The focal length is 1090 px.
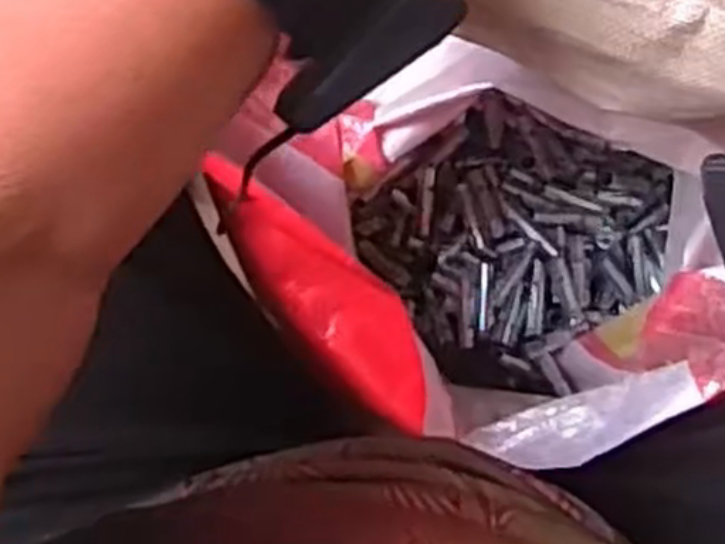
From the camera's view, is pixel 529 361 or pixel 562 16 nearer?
pixel 562 16

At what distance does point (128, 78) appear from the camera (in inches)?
12.52

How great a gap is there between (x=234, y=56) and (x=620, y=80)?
169 millimetres

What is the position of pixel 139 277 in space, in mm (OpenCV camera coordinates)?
(-93, 2, 487)

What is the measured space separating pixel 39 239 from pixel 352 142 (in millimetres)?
234

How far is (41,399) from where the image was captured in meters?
0.340

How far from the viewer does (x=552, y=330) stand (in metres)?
0.629

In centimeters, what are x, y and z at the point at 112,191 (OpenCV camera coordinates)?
(-7.2, -2.4, 33.6)

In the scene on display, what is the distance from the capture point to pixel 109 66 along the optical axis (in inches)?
12.41

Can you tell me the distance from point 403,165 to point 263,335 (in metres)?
0.164

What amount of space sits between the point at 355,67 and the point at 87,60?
91 millimetres

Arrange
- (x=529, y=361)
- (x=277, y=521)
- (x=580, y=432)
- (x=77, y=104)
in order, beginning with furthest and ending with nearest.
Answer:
(x=529, y=361)
(x=580, y=432)
(x=277, y=521)
(x=77, y=104)

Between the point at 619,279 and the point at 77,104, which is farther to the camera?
the point at 619,279

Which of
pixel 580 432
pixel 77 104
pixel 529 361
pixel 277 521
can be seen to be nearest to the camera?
pixel 77 104

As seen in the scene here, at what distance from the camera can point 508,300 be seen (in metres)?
0.629

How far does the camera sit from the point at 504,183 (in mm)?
630

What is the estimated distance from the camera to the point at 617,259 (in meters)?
0.635

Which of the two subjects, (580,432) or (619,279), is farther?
(619,279)

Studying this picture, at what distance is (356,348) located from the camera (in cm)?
54.9

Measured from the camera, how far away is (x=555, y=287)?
0.629 m

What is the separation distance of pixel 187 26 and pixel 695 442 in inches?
11.48

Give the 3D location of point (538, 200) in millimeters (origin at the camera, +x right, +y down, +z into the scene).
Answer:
(102, -41, 629)

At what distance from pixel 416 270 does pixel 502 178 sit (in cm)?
7.5
